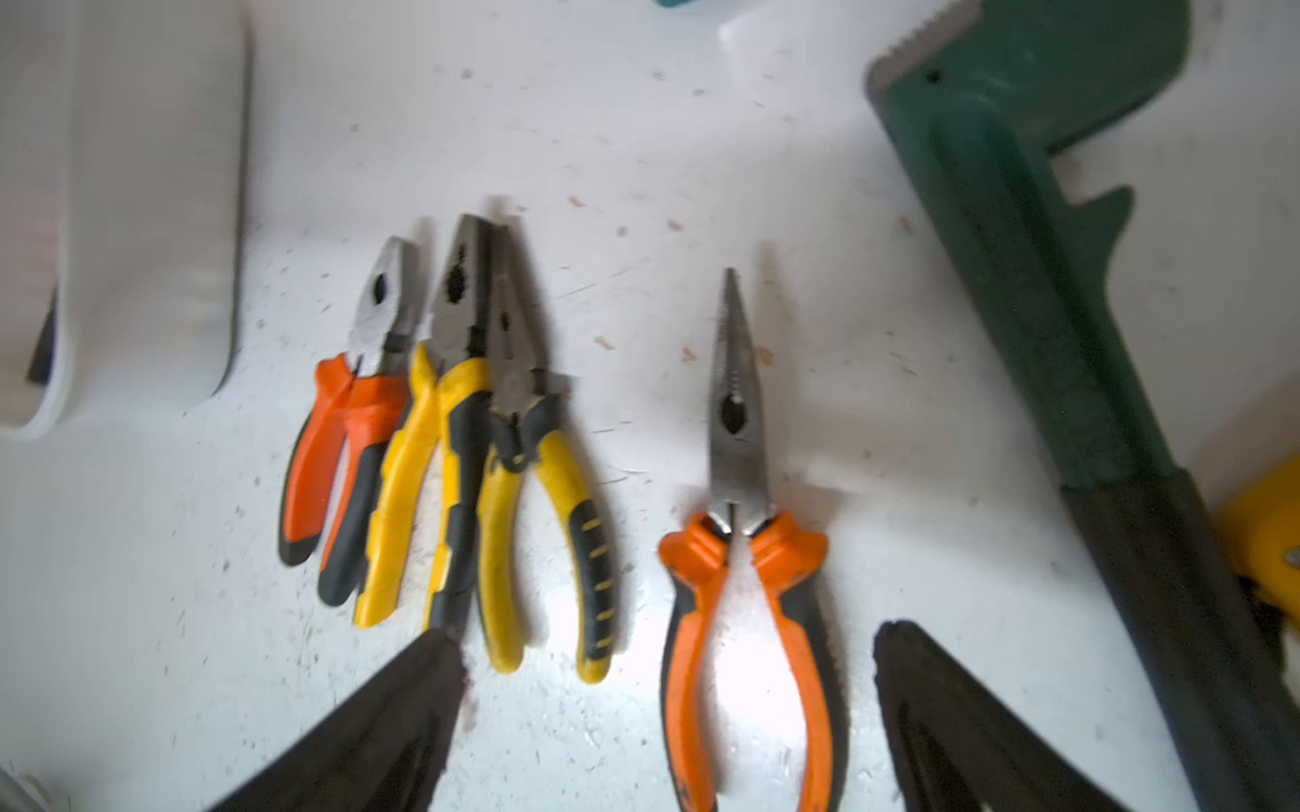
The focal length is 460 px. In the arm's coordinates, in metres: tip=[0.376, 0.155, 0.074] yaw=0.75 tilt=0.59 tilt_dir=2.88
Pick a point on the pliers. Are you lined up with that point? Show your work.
Pliers: at (742, 514)
Going straight down, the gripper lands at: (712, 581)
Offset right in the image ~ 0.008 m
Offset up in the image ~ 0.019 m
Image right, in the arm's axes = (cos(yaw), sin(yaw)) = (cos(0.75), sin(0.75)) = (0.732, 0.682)
Image up, in the arm's axes = (-sin(yaw), cos(yaw)) = (-0.682, 0.732)
Move = offset right * image right + offset up * image up = 0.008 * (0.732, 0.682) + 0.019 * (-0.682, 0.732) = (-0.007, 0.019) m
Goal = tip + move = (0.376, 0.155) + (-0.007, 0.019) = (0.369, 0.174) m
Length of the move = sqrt((-0.007)**2 + 0.019**2) = 0.02025 m
Lined up (within 0.02 m)? 0.02025 >= 0.02, so no
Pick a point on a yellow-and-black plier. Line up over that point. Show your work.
Yellow-and-black plier: at (525, 404)
Going straight down, the gripper lands at: (712, 581)
Offset right in the image ~ -0.073 m
Offset up in the image ~ 0.050 m
Image right, in the arm's axes = (cos(yaw), sin(yaw)) = (cos(0.75), sin(0.75)) = (0.732, 0.682)
Image up, in the arm's axes = (-sin(yaw), cos(yaw)) = (-0.682, 0.732)
Move = offset right * image right + offset up * image up = -0.073 * (0.732, 0.682) + 0.050 * (-0.682, 0.732) = (-0.088, -0.013) m
Goal = tip + move = (0.376, 0.155) + (-0.088, -0.013) = (0.288, 0.142) m
Length of the move = sqrt((-0.088)**2 + (-0.013)**2) = 0.089 m
Lined up already (within 0.02 m)? 0.089 >= 0.02, so no
